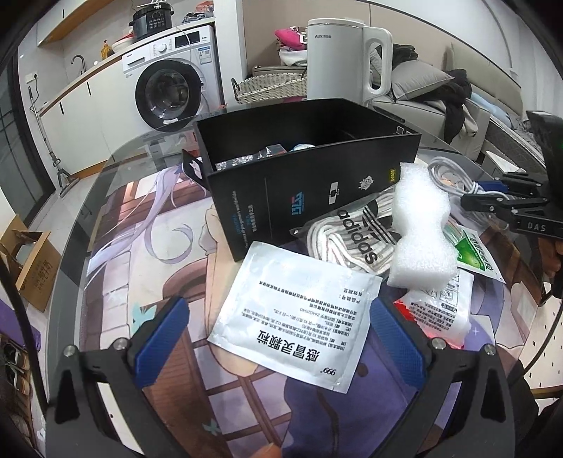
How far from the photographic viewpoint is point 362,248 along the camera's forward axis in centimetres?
13.1

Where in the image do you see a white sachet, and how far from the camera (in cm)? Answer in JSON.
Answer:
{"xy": [299, 317], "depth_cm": 11.4}

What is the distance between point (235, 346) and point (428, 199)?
0.15 meters

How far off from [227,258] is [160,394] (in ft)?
0.36

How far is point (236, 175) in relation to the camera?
109 mm

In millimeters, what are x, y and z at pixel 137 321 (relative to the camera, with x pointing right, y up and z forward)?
(-105, -63, 123)

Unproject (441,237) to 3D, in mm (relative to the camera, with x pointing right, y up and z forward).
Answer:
(91, -2, 97)

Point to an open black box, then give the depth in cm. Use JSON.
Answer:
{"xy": [317, 169], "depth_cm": 12.9}

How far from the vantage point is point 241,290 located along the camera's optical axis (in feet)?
0.40

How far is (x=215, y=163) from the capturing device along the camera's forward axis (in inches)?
8.40

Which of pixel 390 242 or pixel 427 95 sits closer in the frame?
pixel 390 242

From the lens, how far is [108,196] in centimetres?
24.3

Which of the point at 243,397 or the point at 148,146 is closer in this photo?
the point at 243,397

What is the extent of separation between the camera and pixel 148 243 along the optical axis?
0.17 metres

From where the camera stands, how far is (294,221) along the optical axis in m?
0.15

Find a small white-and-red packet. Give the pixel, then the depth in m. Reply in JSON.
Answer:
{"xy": [440, 310], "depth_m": 0.095}

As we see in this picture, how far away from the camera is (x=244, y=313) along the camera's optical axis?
0.380 ft

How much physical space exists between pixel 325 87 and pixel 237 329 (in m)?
0.47

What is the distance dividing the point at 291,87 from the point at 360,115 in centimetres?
94.5

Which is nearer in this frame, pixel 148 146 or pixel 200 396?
pixel 200 396
